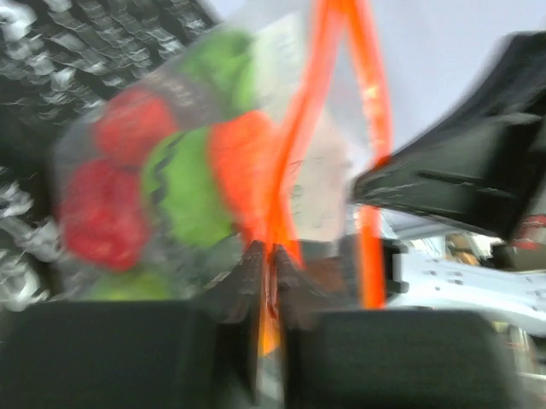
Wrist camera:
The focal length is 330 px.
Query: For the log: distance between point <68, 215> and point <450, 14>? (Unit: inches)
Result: 20.4 in
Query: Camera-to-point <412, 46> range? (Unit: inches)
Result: 19.4 in
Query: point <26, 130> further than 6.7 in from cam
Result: Yes
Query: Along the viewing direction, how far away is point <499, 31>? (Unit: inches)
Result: 17.2 in
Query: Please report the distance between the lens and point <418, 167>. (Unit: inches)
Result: 7.0 in
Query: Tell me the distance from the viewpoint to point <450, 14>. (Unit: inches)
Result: 17.5 in
